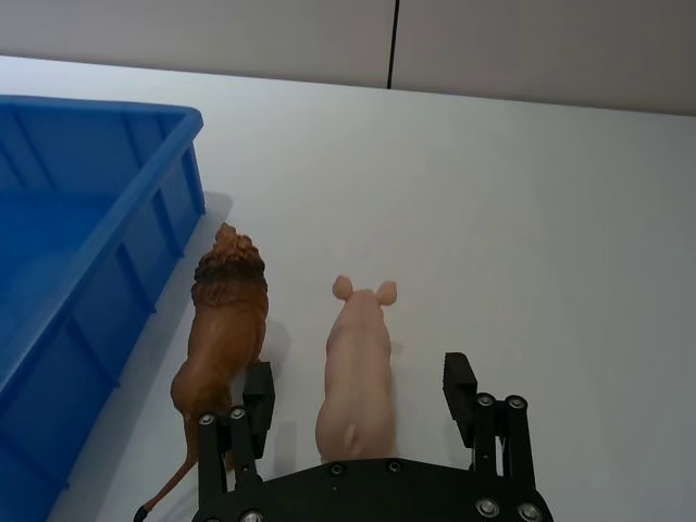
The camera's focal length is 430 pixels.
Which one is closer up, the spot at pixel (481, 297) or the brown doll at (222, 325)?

The brown doll at (222, 325) sits closer.

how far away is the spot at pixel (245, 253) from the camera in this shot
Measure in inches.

About 7.3 in from the camera.

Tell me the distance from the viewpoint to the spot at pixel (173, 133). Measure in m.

Looks like 0.256 m.

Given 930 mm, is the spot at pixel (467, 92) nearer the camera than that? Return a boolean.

True

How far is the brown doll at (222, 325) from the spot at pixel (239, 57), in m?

About 0.417 m.

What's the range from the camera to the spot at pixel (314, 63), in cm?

It's 48.8 cm away.

